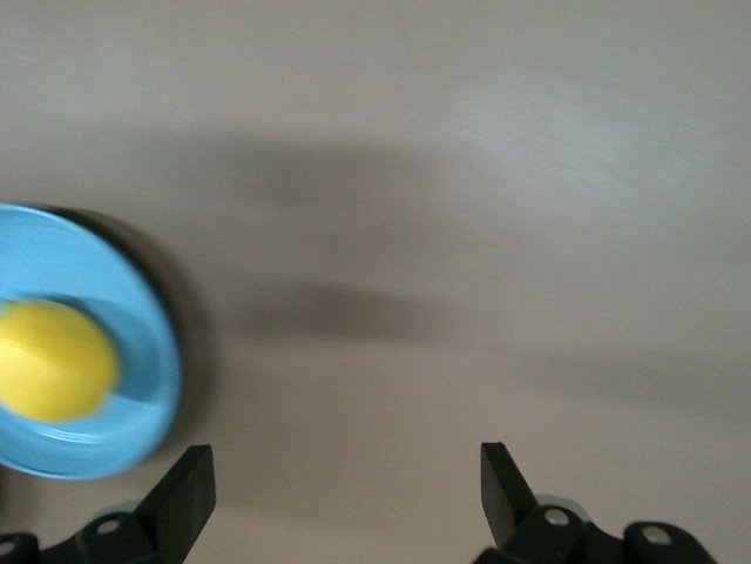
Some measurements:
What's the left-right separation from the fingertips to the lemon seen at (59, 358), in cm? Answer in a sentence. Measured left/right from the fingertips, the lemon seen at (59, 358) sits 18.7 centimetres left.
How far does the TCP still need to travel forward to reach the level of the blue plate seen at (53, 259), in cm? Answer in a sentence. The blue plate seen at (53, 259) lies ahead of the gripper tips, along the gripper axis, by 15.9 centimetres.
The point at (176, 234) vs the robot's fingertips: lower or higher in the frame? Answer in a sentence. In the frame, the point at (176, 234) appears higher than the robot's fingertips.
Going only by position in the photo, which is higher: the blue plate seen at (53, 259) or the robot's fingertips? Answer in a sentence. In the photo, the blue plate seen at (53, 259) appears higher than the robot's fingertips.
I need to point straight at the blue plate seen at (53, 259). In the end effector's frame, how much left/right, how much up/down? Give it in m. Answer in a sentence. Aligning the claw with the blue plate seen at (53, 259) in the gripper frame takes 0.214 metres left and 0.059 metres up.
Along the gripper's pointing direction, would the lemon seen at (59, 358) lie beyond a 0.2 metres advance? No
